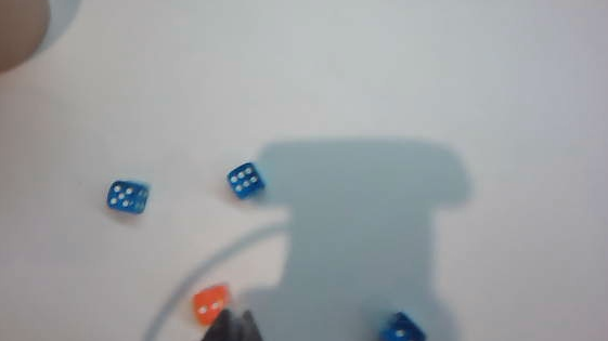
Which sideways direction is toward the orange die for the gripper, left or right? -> Left
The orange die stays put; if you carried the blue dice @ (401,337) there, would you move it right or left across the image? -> Left
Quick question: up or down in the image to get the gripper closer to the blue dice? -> Down
